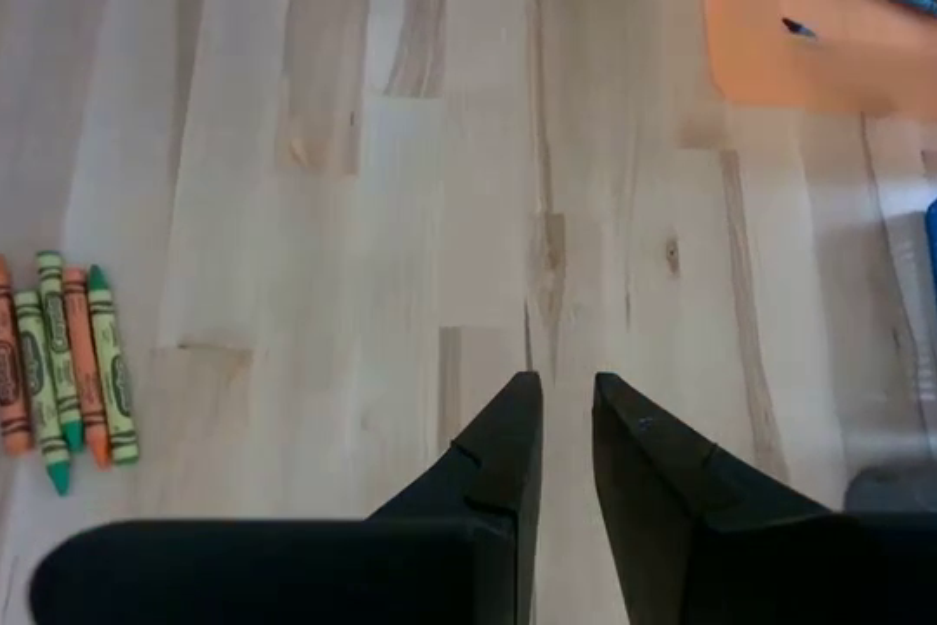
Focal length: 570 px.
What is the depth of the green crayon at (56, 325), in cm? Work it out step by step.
Actual span ≈ 9.0 cm
Opposite edges: (48, 253), (71, 449)
Span in the image = √((71 − 48)² + (449 − 253)²) = 197 px
Depth = focal length × actual span ÷ span in the image = 570 × 9.0 ÷ 197 = 26.0 cm
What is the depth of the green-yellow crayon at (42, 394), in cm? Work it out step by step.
Actual span ≈ 9.0 cm
Opposite edges: (23, 292), (61, 494)
Span in the image = √((61 − 23)² + (494 − 292)²) = 206 px
Depth = focal length × actual span ÷ span in the image = 570 × 9.0 ÷ 206 = 24.9 cm
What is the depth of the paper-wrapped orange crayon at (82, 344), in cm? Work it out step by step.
Actual span ≈ 9.0 cm
Opposite edges: (72, 267), (99, 465)
Span in the image = √((99 − 72)² + (465 − 267)²) = 200 px
Depth = focal length × actual span ÷ span in the image = 570 × 9.0 ÷ 200 = 25.6 cm
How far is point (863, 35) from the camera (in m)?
0.38
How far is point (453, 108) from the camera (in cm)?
31.3
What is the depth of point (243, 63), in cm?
29.8
